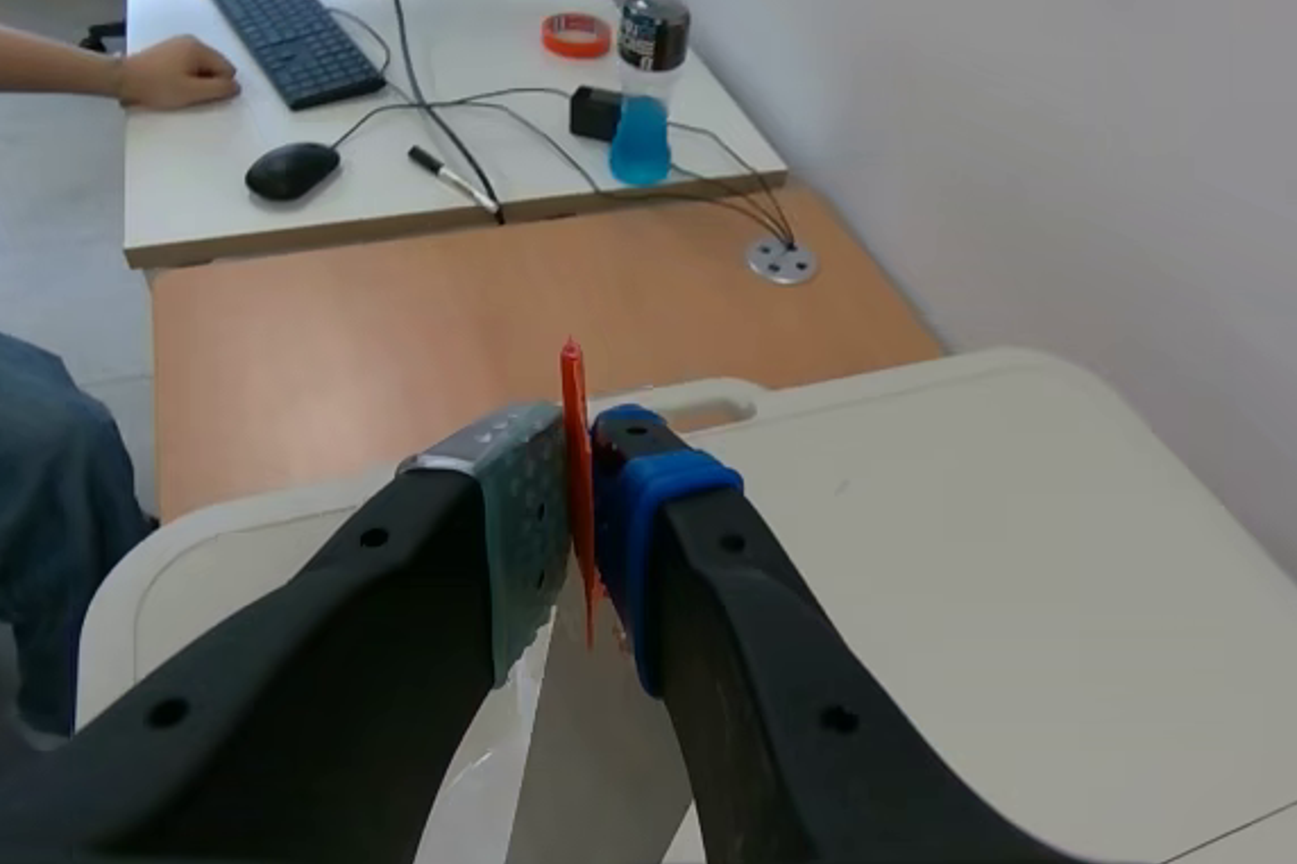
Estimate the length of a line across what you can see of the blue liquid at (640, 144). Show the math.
Actual span ≈ 8.9 cm
Edge pixels: (640, 98), (640, 184)
Span in pixels = 184 − 98 = 86 px
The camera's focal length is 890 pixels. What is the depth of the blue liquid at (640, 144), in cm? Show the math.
Distance = focal length × actual span / span in pixels = 890 × 8.9 / 86 = 92.1 cm
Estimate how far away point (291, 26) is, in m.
1.080
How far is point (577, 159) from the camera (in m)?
0.982
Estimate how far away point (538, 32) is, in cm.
116.6
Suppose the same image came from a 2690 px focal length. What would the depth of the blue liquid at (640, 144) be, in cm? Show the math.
Distance = focal length × actual span / span in pixels = 2690 × 8.9 / 86 = 278.4 cm
